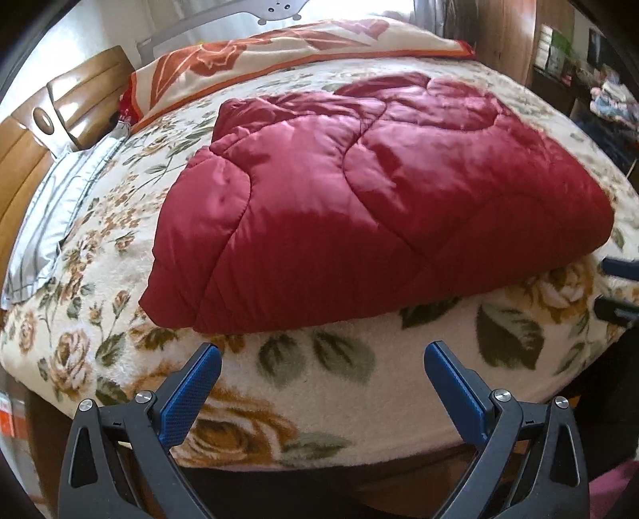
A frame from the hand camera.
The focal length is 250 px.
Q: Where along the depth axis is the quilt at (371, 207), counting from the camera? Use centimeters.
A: 13.8
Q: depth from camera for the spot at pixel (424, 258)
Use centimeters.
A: 13.7
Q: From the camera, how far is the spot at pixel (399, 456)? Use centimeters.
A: 15.0
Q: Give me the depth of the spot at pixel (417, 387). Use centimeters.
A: 16.6
